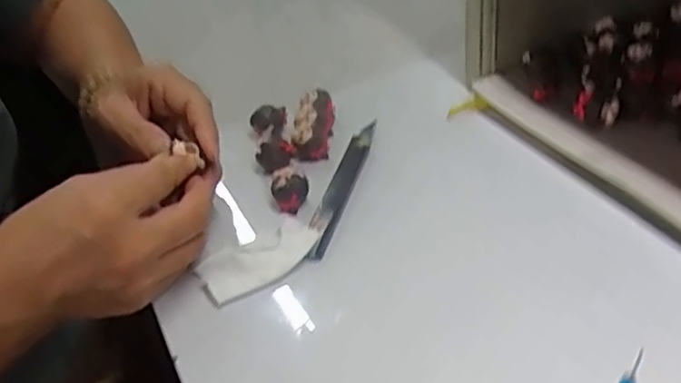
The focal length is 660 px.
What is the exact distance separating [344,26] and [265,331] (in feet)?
1.778

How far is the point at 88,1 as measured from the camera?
0.569 m

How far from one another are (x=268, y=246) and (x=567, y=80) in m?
0.249

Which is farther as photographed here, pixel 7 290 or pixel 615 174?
pixel 615 174

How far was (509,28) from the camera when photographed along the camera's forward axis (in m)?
0.482

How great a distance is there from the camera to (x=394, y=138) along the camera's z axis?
47.8 centimetres

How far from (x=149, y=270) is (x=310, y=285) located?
9.6cm

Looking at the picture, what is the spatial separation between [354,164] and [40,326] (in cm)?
22.1

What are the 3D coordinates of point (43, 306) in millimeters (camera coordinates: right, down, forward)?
(-147, 57, 325)

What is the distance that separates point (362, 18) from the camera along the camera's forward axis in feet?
2.777

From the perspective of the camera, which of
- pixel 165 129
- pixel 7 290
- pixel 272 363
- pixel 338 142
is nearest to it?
pixel 7 290

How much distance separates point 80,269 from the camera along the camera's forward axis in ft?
1.044

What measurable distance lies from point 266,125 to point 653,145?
0.863 ft

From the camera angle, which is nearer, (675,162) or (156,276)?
(156,276)

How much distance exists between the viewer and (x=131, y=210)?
1.054ft

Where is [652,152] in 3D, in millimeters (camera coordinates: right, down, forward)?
(194, -24, 409)

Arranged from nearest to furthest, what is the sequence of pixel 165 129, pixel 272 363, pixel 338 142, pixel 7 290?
pixel 7 290, pixel 272 363, pixel 165 129, pixel 338 142

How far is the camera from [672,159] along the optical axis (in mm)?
400

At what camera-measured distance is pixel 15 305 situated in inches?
12.70

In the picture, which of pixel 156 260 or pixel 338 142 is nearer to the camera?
pixel 156 260

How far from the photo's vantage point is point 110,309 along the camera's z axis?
0.340 metres

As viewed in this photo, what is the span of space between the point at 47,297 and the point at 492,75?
13.63 inches

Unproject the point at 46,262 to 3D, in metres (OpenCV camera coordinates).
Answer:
(-0.143, 0.035, 0.320)
